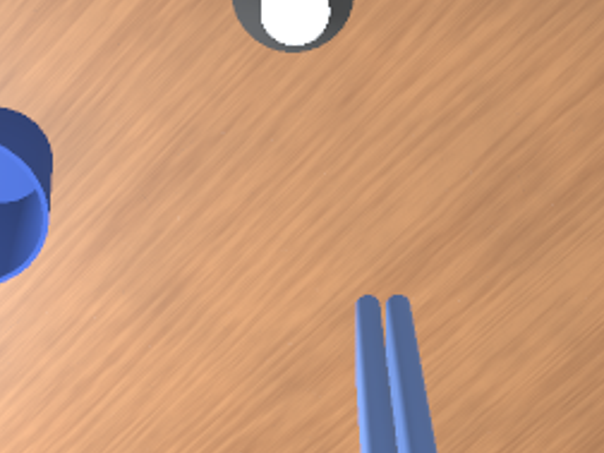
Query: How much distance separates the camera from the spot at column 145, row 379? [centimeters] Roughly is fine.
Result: 68
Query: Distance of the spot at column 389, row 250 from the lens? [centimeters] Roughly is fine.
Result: 65
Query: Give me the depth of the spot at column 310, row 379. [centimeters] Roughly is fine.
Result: 68
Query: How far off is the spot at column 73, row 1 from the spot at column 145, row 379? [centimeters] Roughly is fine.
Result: 25
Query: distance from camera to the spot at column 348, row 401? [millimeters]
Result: 691
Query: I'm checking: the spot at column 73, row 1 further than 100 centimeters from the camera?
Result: nope
